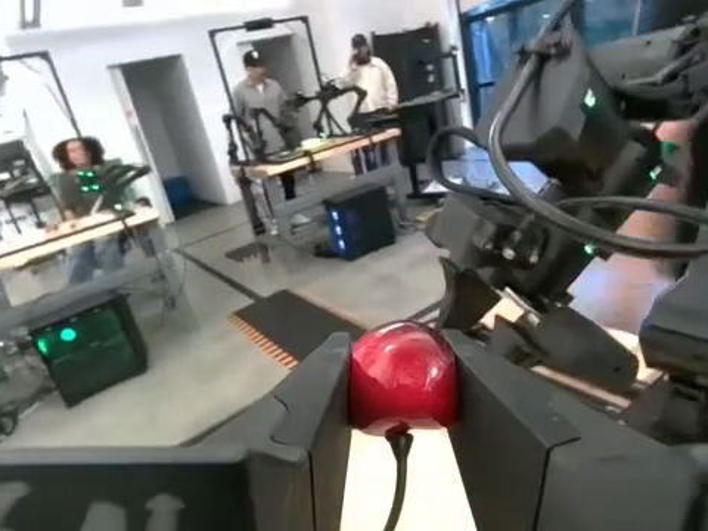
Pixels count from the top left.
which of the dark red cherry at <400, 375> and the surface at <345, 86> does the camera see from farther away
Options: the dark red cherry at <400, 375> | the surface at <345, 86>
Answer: the surface at <345, 86>
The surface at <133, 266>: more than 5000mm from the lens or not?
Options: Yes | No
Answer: No
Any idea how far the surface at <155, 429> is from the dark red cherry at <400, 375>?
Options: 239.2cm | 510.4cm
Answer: 239.2cm
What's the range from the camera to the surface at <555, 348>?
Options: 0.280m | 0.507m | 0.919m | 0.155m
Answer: 0.280m
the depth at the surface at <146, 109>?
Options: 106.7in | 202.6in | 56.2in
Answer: 202.6in
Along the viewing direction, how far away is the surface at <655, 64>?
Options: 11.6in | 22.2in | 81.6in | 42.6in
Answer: 11.6in
